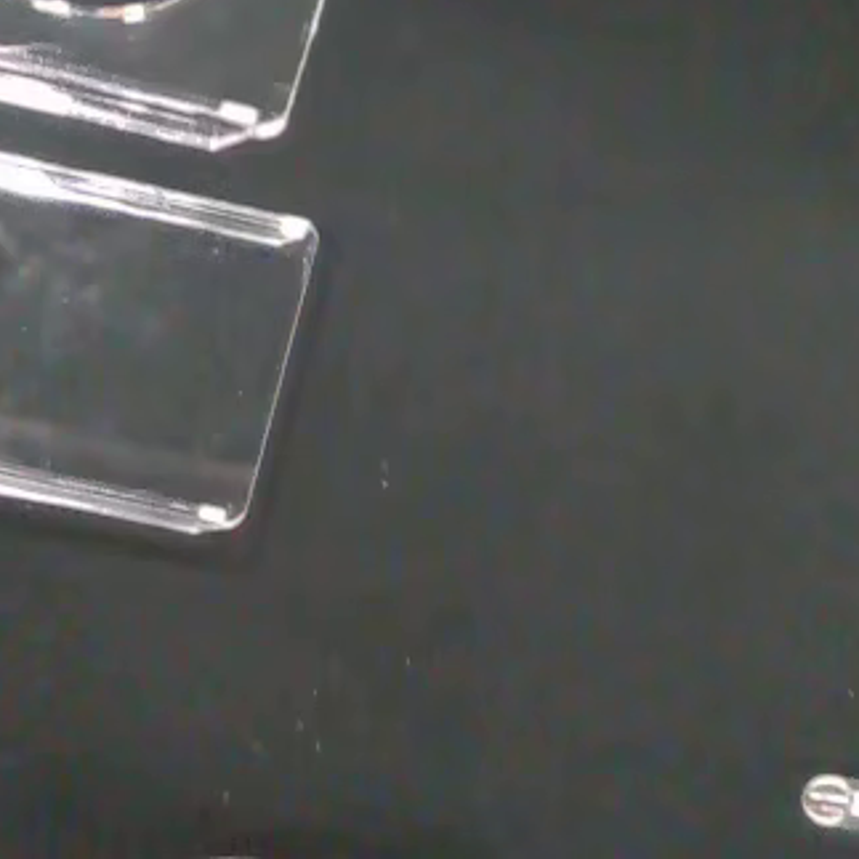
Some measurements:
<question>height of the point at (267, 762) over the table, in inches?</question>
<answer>About 0.0in</answer>
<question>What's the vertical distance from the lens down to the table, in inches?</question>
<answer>About 16.2in</answer>
